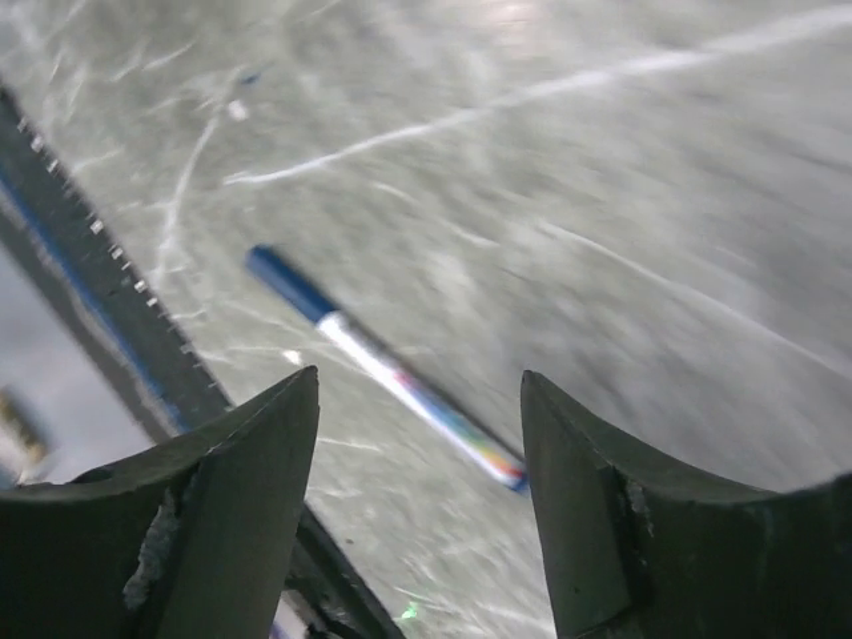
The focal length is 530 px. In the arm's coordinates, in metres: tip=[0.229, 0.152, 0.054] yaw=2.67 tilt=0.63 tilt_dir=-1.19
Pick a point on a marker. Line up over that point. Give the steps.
Marker: at (264, 262)
Going straight down, the gripper lands at: (476, 324)
Gap right in the image ≈ -0.096 m
Gap up in the image ≈ 0.005 m
Image right, in the arm's axes = (cos(yaw), sin(yaw)) = (cos(2.67), sin(2.67)) = (-0.891, 0.454)
Image up, in the arm's axes = (-sin(yaw), cos(yaw)) = (-0.454, -0.891)
Move = gap right × image right + gap up × image up = -0.096 × (-0.891, 0.454) + 0.005 × (-0.454, -0.891) = (0.083, -0.048) m
Goal = tip + move = (0.229, 0.152) + (0.083, -0.048) = (0.312, 0.104) m
Length of the move = √(0.083² + (-0.048)²) = 0.096 m
Lined up already (within 0.02 m)? 0.096 ≥ 0.02, so no
